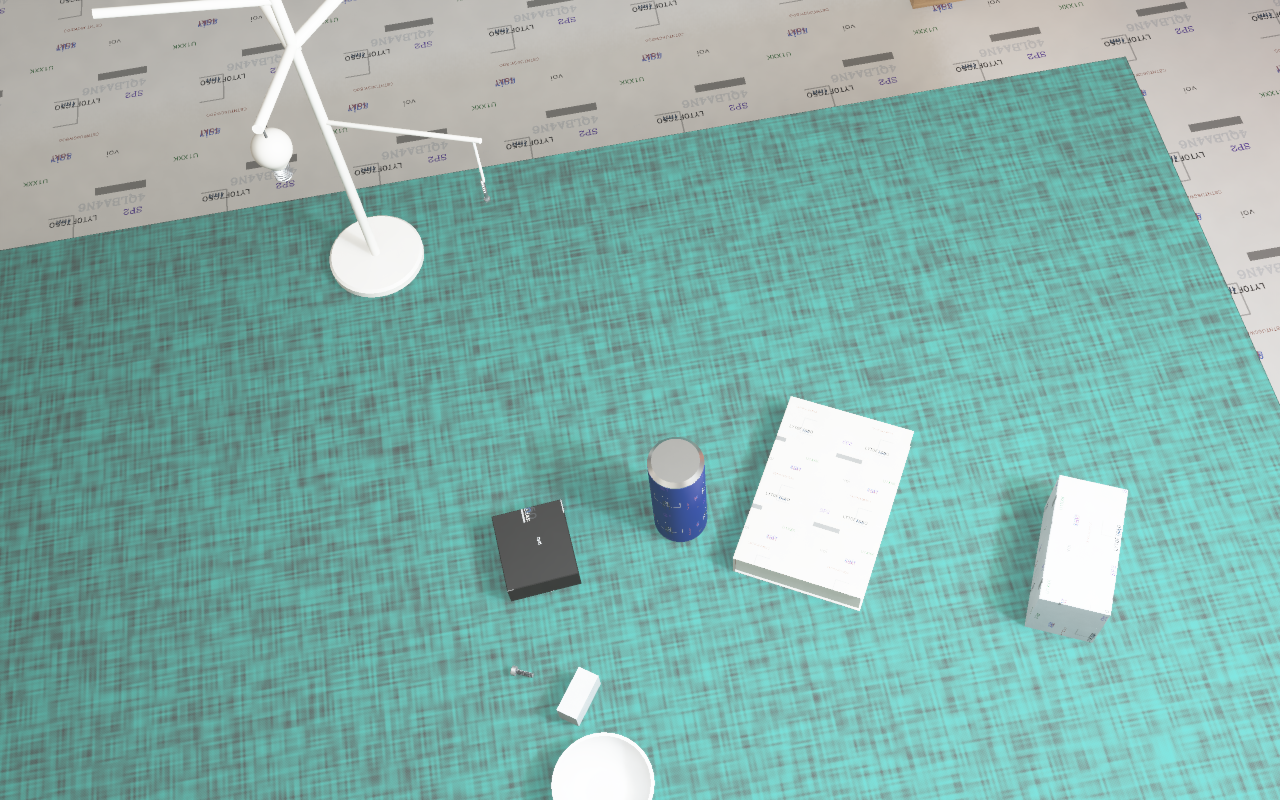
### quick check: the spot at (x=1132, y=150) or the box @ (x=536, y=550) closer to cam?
box @ (x=536, y=550)

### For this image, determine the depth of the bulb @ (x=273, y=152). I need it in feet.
4.0

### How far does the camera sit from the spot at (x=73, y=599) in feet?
4.6

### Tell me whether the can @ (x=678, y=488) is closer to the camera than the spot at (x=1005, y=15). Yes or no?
yes

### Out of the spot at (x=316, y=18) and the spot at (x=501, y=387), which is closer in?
spot at (x=316, y=18)

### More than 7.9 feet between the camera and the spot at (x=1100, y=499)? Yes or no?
no

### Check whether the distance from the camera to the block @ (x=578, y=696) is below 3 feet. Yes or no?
no

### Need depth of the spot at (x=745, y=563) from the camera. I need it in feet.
4.4

